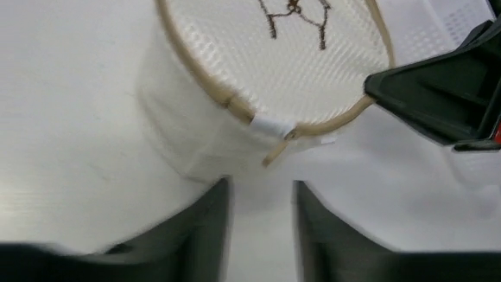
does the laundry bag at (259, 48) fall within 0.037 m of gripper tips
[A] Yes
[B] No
[B]
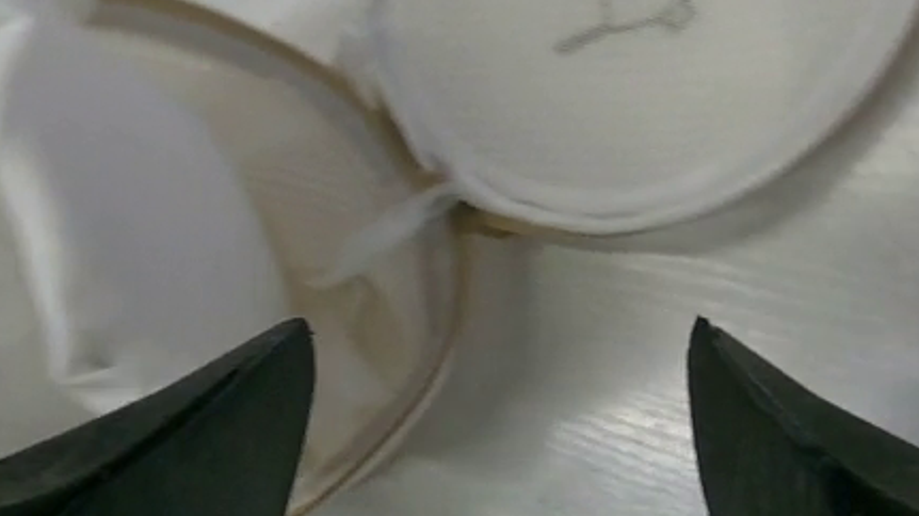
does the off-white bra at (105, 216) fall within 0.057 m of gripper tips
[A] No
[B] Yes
[A]
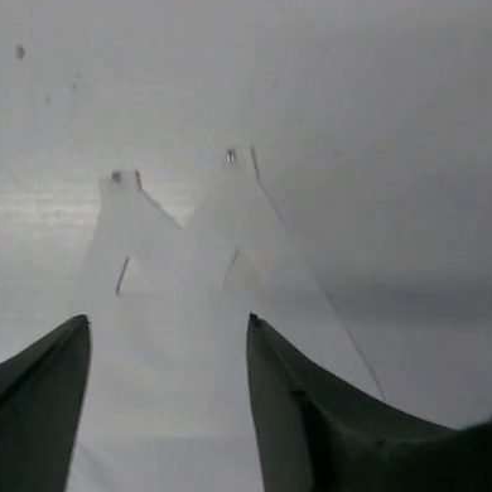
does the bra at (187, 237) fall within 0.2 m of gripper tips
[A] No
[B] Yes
[B]
